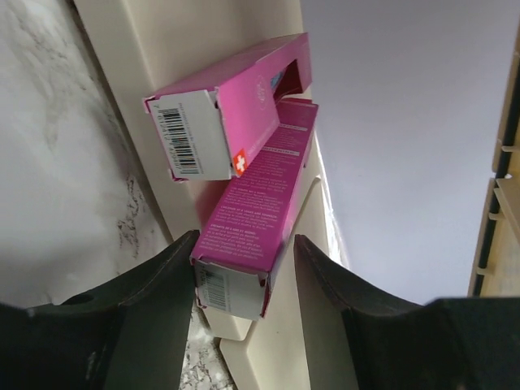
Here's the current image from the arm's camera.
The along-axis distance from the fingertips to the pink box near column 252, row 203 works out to 0.008 m.
